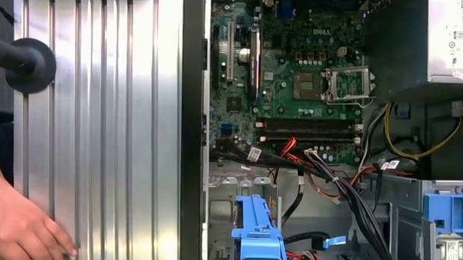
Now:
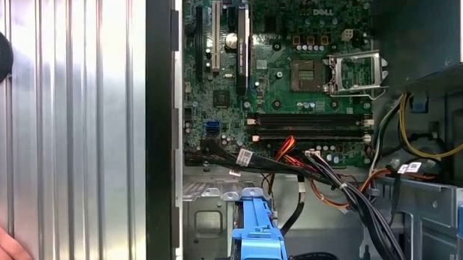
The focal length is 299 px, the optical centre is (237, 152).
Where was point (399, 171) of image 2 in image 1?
[382, 167]
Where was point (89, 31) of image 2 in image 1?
[121, 44]
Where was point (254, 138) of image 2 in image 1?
[262, 139]
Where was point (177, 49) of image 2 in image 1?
[206, 69]
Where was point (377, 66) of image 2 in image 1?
[367, 79]
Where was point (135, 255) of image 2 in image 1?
[157, 239]
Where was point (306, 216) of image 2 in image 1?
[304, 205]
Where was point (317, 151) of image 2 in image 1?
[315, 151]
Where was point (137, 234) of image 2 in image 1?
[159, 219]
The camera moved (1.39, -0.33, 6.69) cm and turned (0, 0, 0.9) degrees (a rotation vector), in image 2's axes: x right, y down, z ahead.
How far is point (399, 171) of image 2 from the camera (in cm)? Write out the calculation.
Same point in image 1: (382, 167)
Lens distortion: small
With the camera's turn undone = (382, 167) rotated by (0, 0, -0.9) degrees = (382, 165)
Parallax in x = 382 - 399 = -17 px
Pixels from centre = 382 - 237 = 145 px
Depth = (focal length * move right - pixels from centre * move ahead) / parallax = (299 * 1.39 - 145 * 6.69) / (-17) = (415.61 - 970.05) / (-17) = -554.44 / (-17) = 32.6 cm
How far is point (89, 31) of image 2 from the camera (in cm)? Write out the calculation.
Same point in image 1: (121, 44)
Lens distortion: small
With the camera's turn undone = (121, 44) rotated by (0, 0, -0.9) degrees = (119, 46)
Parallax in x = 119 - 89 = 30 px
Pixels from centre = 119 - 237 = -118 px
Depth = (focal length * move right - pixels from centre * move ahead) / parallax = (299 * 1.39 - (-118) * 6.69) / 30 = (415.61 - (-789.42)) / 30 = 1205.03 / 30 = 40.2 cm
